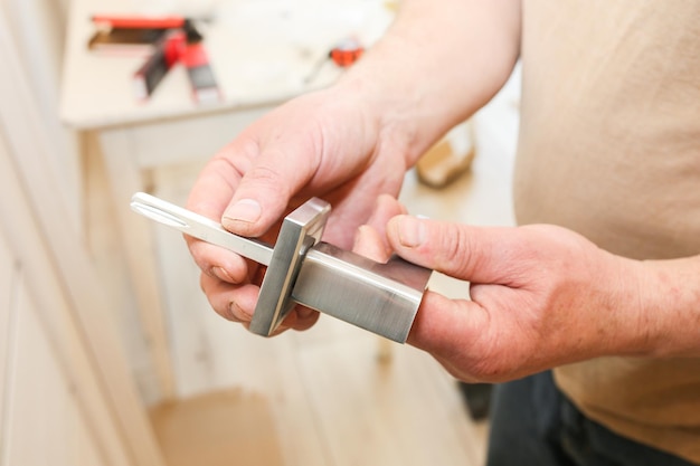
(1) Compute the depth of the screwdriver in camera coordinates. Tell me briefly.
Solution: About 868 millimetres from the camera.
